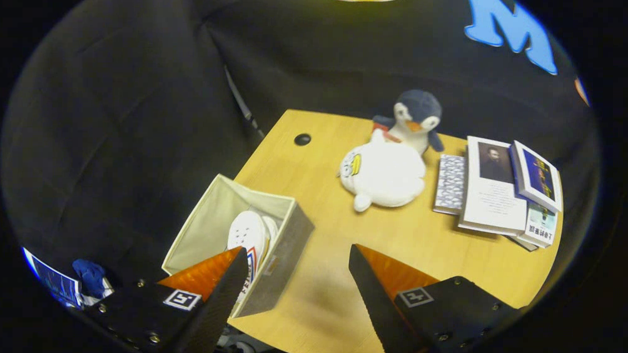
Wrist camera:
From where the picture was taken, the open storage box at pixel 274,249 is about 28.5 cm away.
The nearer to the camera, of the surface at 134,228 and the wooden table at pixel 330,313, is the wooden table at pixel 330,313.
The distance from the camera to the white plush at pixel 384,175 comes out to 39.8 cm.
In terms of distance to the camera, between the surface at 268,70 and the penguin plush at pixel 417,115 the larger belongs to the surface at 268,70.
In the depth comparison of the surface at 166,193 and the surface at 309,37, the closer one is the surface at 309,37.
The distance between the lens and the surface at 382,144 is 42.8 cm.
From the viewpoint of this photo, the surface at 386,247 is 40.5 cm away.
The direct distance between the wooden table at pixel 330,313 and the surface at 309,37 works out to 83.7 cm.
